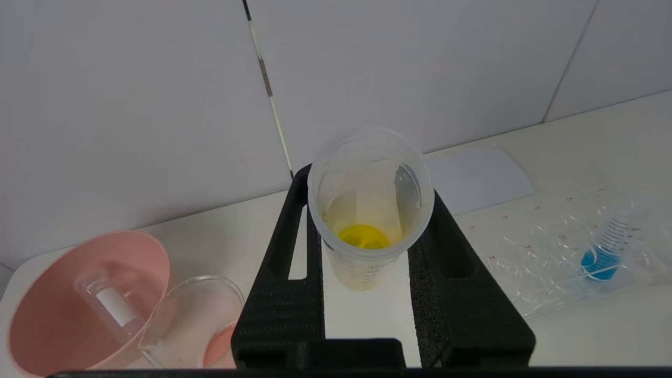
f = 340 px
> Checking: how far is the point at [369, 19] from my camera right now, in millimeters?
348 mm.
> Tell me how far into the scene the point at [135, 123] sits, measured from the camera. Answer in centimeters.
36.4 cm.
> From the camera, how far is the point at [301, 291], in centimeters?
7.6 cm.
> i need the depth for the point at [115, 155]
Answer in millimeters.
384 mm.
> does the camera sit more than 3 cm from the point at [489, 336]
Yep.
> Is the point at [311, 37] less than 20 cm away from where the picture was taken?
Nope.
